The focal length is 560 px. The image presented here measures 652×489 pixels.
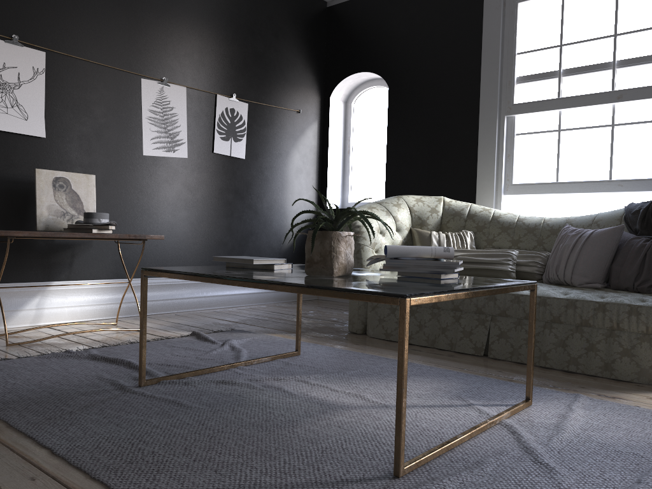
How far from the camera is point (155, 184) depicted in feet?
16.5

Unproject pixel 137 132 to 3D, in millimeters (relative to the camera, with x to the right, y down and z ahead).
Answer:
(-1629, -1062, 4872)

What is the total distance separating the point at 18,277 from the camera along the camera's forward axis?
4.19m

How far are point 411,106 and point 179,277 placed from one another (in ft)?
13.7

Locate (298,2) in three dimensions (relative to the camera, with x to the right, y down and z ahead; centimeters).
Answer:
(-31, -283, 631)

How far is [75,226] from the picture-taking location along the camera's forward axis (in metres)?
3.94

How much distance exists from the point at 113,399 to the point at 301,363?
111 cm

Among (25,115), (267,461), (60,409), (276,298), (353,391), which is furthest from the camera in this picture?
(276,298)

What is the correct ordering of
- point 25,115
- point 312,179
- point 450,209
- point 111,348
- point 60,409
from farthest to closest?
point 312,179 > point 450,209 > point 25,115 > point 111,348 > point 60,409

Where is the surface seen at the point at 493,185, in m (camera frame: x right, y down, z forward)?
(1.55, -0.65, 5.21)

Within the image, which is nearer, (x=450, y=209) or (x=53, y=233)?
(x=53, y=233)

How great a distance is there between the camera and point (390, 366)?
323 centimetres

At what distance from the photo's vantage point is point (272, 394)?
2584mm

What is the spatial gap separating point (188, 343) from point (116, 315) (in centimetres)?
134

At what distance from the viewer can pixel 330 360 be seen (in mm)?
3353

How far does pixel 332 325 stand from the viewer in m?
4.73

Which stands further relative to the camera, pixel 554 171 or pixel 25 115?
pixel 554 171

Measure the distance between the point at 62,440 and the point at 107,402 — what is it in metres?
0.45

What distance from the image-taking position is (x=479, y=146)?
529 centimetres

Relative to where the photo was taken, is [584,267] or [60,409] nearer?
[60,409]

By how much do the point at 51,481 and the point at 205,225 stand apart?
3967 mm

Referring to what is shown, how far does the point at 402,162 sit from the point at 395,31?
1411 mm

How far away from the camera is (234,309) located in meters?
5.55
